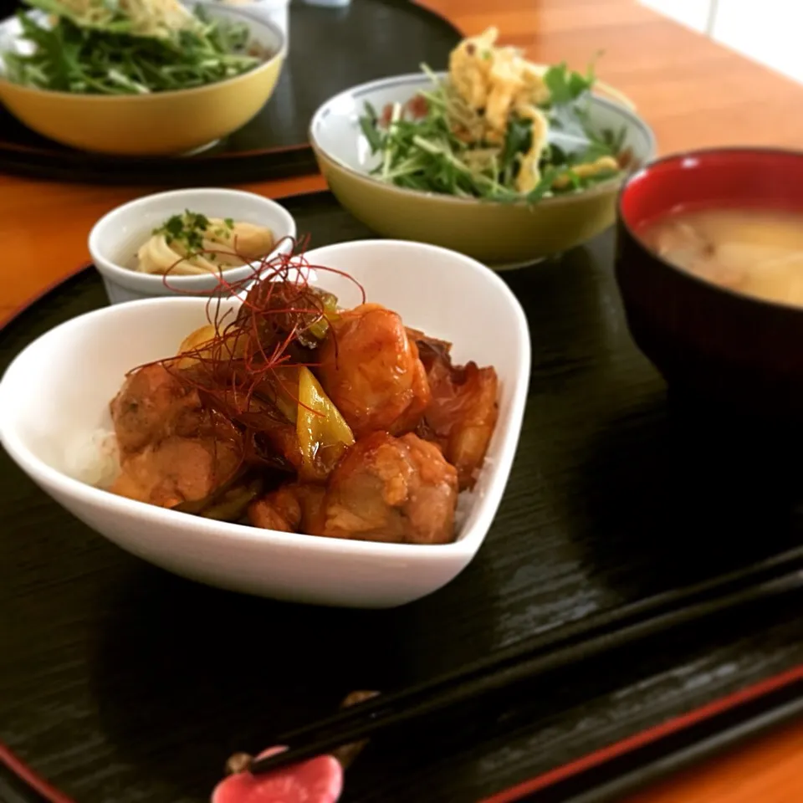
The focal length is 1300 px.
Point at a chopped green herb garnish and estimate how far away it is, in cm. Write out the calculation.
Location: (186, 230)
Edge pixels: (153, 230), (207, 230)
Size in the image = 207 − 153 = 54 px
Actual size ≈ 2.0 cm
Distance = focal length × actual size / size in the image = 1300 × 2.0 / 54 = 48.1 cm
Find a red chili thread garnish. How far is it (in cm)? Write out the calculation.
Location: (258, 347)
Edge pixels: (216, 441), (294, 240)
Size in the image = √((294 − 216)² + (441 − 240)²) = 216 px
Actual size ≈ 6.6 cm
Distance = focal length × actual size / size in the image = 1300 × 6.6 / 216 = 39.7 cm
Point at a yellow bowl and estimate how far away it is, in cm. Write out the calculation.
Location: (462, 214)
Edge pixels: (317, 159), (613, 214)
Size in the image = √((613 − 317)² + (214 − 159)²) = 301 px
Actual size ≈ 11.9 cm
Distance = focal length × actual size / size in the image = 1300 × 11.9 / 301 = 51.4 cm
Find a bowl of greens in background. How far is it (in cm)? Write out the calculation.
Location: (446, 181)
Edge pixels: (315, 153), (647, 161)
Size in the image = √((647 − 315)² + (161 − 153)²) = 332 px
Actual size ≈ 14.1 cm
Distance = focal length × actual size / size in the image = 1300 × 14.1 / 332 = 55.2 cm
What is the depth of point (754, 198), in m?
0.469
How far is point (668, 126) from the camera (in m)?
0.675
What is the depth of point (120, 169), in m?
0.593
